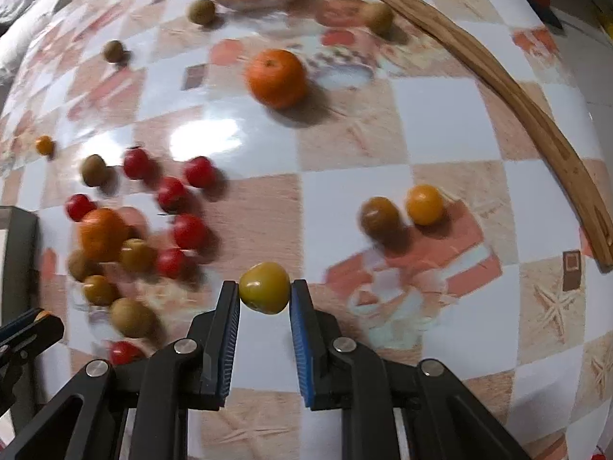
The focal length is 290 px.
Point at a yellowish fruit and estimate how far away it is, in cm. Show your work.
Position in the image: (265, 283)
Opposite edges: (238, 288), (290, 288)
Size in the image = 290 - 238 = 52 px
True size ≈ 2.0 cm
Depth = focal length · true size / size in the image = 290 · 2.0 / 52 = 11.2 cm
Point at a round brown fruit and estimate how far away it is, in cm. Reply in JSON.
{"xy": [132, 318], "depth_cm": 16.0}
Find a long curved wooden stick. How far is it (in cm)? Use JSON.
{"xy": [403, 3], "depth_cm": 16.4}
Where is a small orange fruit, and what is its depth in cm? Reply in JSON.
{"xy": [425, 204], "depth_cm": 13.1}
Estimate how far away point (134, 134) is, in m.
0.217
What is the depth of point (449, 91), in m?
0.152
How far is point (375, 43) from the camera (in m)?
0.174
